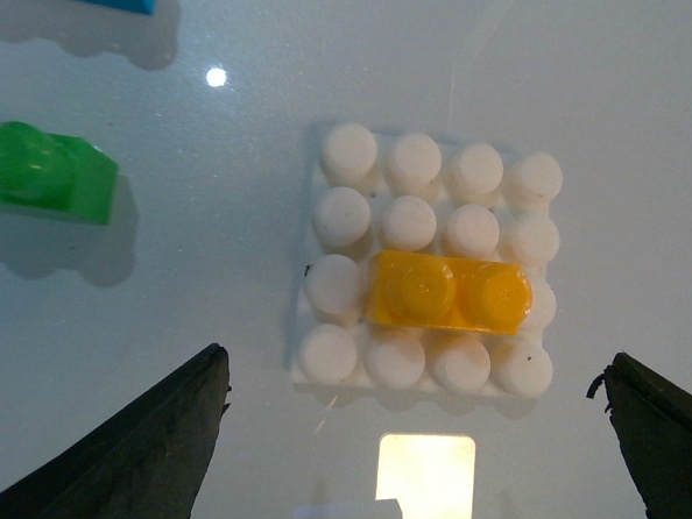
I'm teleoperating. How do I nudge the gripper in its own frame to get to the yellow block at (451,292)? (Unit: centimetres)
2.3 centimetres to the right, then 3.2 centimetres down, then 7.8 centimetres forward
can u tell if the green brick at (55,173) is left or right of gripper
left
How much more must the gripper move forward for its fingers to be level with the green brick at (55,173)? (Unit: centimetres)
9.2 centimetres
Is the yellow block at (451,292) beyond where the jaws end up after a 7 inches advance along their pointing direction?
no
